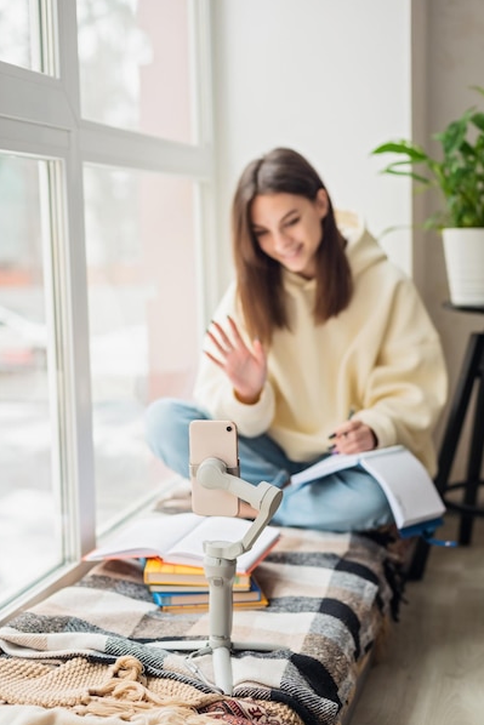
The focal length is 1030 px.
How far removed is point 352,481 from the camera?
2.19 meters

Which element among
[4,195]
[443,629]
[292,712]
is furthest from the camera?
[443,629]

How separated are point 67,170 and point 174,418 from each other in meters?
0.66

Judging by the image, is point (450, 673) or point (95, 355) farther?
point (95, 355)

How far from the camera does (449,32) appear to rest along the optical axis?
2.85 meters

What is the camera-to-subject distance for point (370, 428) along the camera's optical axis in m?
2.23

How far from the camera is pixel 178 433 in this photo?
7.60ft

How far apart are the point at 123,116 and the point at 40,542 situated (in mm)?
1021

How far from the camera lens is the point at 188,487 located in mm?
2513

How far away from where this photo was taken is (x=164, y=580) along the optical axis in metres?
1.83

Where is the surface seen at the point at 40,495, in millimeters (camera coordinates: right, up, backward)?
(-387, -255, -1974)

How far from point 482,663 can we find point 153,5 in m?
1.70

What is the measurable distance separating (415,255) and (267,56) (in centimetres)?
66

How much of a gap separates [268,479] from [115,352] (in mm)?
471

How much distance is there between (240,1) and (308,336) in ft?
3.19

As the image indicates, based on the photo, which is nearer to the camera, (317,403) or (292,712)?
(292,712)

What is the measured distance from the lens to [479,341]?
2513 millimetres

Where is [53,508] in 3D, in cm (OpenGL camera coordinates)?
(-37, -28, -200)

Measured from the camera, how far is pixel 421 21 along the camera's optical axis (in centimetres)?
274

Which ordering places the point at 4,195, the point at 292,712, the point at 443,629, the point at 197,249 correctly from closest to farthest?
the point at 292,712 < the point at 4,195 < the point at 443,629 < the point at 197,249

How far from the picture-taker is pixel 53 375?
1966 millimetres

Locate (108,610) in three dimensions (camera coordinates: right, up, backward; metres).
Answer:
(-0.23, -0.42, -1.75)
